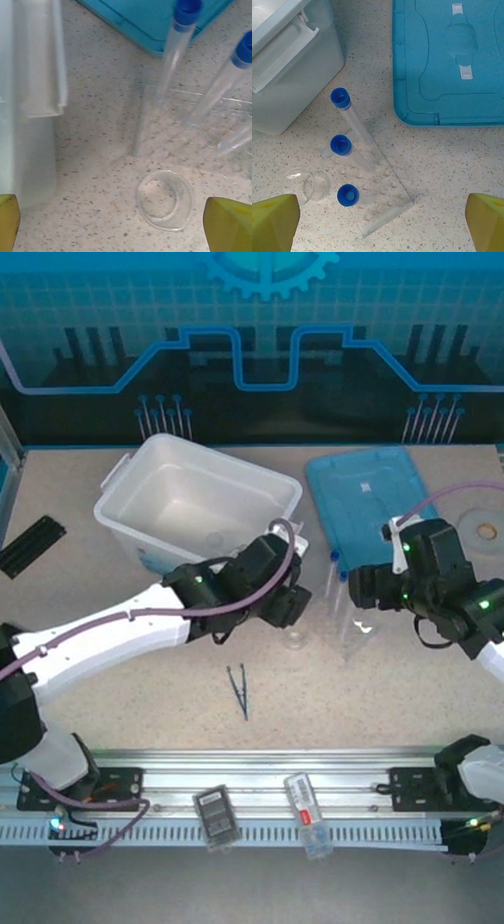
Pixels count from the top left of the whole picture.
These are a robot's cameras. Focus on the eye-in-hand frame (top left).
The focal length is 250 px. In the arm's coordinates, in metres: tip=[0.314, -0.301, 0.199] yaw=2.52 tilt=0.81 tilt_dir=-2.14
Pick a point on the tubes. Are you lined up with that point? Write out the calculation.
Tubes: pixel (231, 74)
Spot straight below the gripper: (119, 207)
Error right in the image ≈ 0.073 m
Error up in the image ≈ 0.078 m
Image right, in the arm's axes = (cos(yaw), sin(yaw)) = (cos(2.52), sin(2.52)) = (-0.813, 0.582)
Image up, in the arm's axes = (-sin(yaw), cos(yaw)) = (-0.582, -0.813)
Move = error right × image right + error up × image up = 0.073 × (-0.813, 0.582) + 0.078 × (-0.582, -0.813) = (-0.105, -0.021) m
Target = tip + move = (0.314, -0.301) + (-0.105, -0.021) = (0.209, -0.322) m
Distance to move = √((-0.105)² + (-0.021)²) = 0.107 m
Lined up (within 0.02 m)? 0.107 ≥ 0.02, so no
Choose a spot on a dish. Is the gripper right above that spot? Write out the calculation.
Dish: pixel (163, 200)
Spot straight below the gripper: (119, 207)
Error right in the image ≈ 0.046 m
Error up in the image ≈ 0.007 m
Image right, in the arm's axes = (cos(yaw), sin(yaw)) = (cos(2.52), sin(2.52)) = (-0.813, 0.582)
Image up, in the arm's axes = (-sin(yaw), cos(yaw)) = (-0.582, -0.813)
Move = error right × image right + error up × image up = 0.046 × (-0.813, 0.582) + 0.007 × (-0.582, -0.813) = (-0.041, 0.021) m
Target = tip + move = (0.314, -0.301) + (-0.041, 0.021) = (0.273, -0.280) m
Distance to move = √((-0.041)² + 0.021²) = 0.046 m
Lined up (within 0.02 m)? 0.046 ≥ 0.02, so no
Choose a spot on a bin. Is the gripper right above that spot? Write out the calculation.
Bin: pixel (1, 93)
Spot straight below the gripper: (119, 207)
Error right in the image ≈ -0.056 m
Error up in the image ≈ 0.054 m
Image right, in the arm's axes = (cos(yaw), sin(yaw)) = (cos(2.52), sin(2.52)) = (-0.813, 0.582)
Image up, in the arm's axes = (-sin(yaw), cos(yaw)) = (-0.582, -0.813)
Move = error right × image right + error up × image up = -0.056 × (-0.813, 0.582) + 0.054 × (-0.582, -0.813) = (0.014, -0.076) m
Target = tip + move = (0.314, -0.301) + (0.014, -0.076) = (0.328, -0.377) m
Distance to move = √(0.014² + (-0.076)²) = 0.077 m
Lined up (within 0.02 m)? 0.077 ≥ 0.02, so no
